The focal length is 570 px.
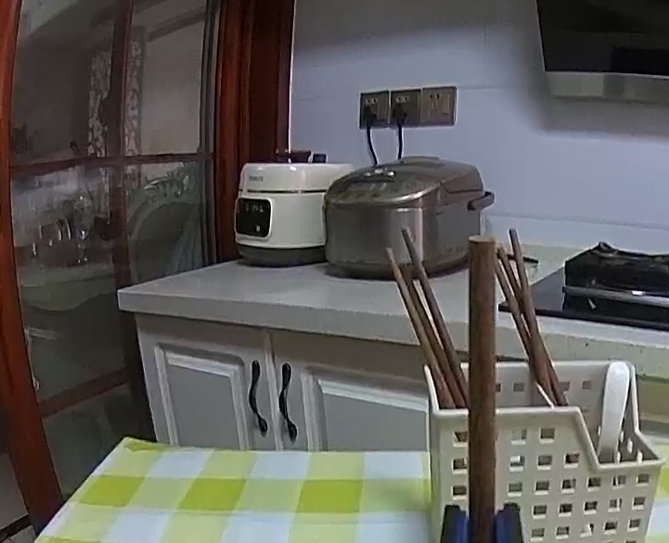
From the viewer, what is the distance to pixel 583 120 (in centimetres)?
114.4

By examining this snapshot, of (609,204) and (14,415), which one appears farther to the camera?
(609,204)

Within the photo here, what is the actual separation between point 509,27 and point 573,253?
1.818 ft

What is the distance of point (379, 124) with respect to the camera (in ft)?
4.691

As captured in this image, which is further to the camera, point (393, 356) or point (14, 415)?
point (14, 415)

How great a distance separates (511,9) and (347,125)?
509 millimetres

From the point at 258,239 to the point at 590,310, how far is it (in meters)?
0.737

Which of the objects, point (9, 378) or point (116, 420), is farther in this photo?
point (116, 420)

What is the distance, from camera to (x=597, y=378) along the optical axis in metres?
0.369

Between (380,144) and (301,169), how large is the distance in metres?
0.296

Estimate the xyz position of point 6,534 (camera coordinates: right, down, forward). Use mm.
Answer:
(-1230, 816, 1647)

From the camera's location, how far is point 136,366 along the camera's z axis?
1.403 m

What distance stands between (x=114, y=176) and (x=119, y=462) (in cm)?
89.4

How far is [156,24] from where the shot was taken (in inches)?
52.53

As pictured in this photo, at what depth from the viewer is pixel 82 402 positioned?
1239 mm

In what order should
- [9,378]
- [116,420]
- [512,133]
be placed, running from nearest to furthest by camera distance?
[9,378] → [512,133] → [116,420]

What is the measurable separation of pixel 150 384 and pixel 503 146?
36.63 inches

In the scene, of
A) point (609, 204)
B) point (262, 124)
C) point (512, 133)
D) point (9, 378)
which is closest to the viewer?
point (9, 378)

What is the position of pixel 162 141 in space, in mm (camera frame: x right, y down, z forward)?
(-454, -345, 1424)

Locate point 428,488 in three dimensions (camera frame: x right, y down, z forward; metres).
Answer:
(0.082, 0.198, 0.491)

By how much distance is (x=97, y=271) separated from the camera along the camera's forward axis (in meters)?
1.282

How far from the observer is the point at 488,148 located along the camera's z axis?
1.278m

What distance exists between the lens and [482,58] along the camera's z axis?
4.118ft
